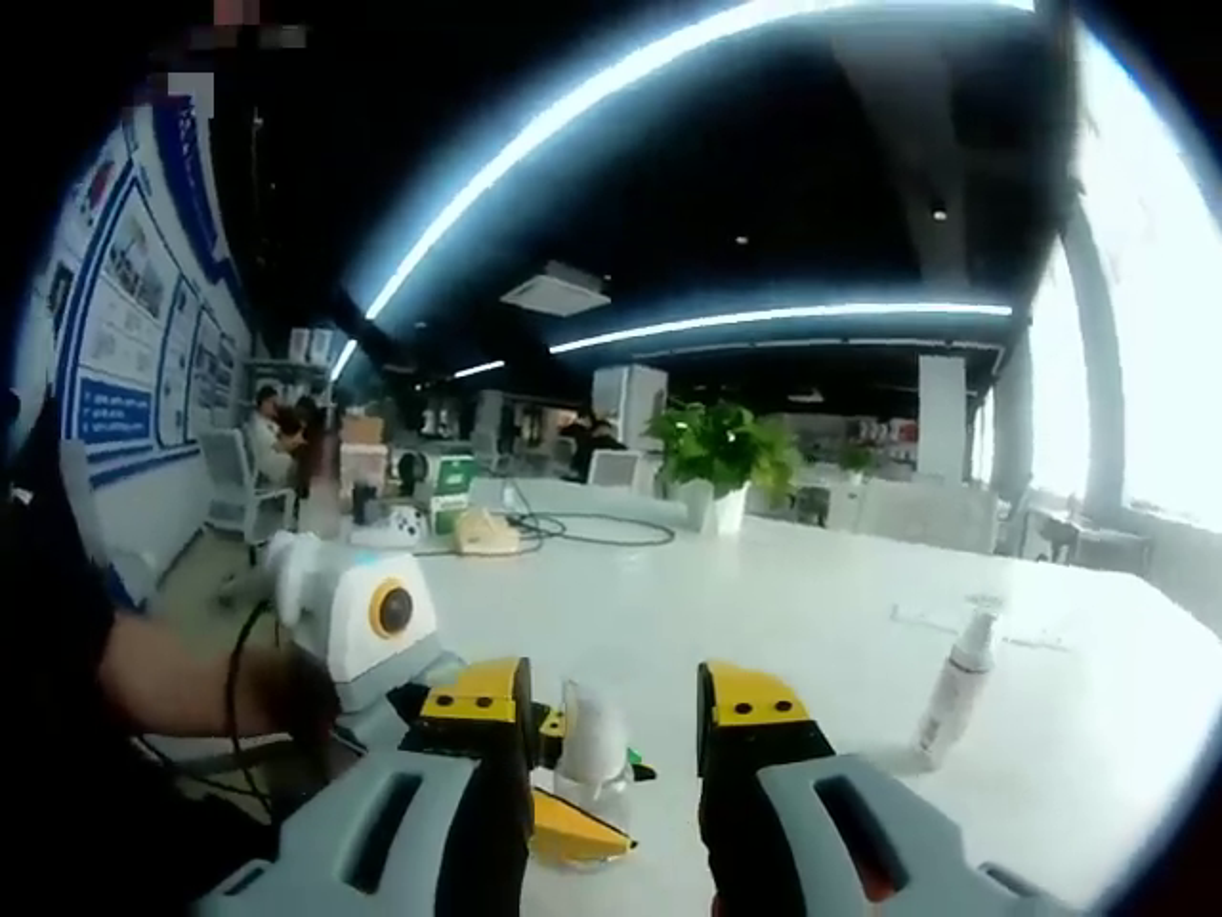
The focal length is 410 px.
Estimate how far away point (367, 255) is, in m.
2.829
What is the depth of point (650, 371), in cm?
551.4
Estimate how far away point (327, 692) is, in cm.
12.1
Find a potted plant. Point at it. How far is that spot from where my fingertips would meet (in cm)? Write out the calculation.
Where the fingertips would meet: pixel (662, 638), depth ≈ 12.8 cm
Potted plant: pixel (718, 449), depth ≈ 85.6 cm
Forward = object depth - fingertip depth = 85.6 - 12.8 = 72.8 cm
Right of the fingertips ≈ 18.2 cm
Down from the fingertips ≈ -10.5 cm
Distance = √(forward² + right² + down²) = √(72.8² + 18.2² + (-10.5)²) = 75.8 cm
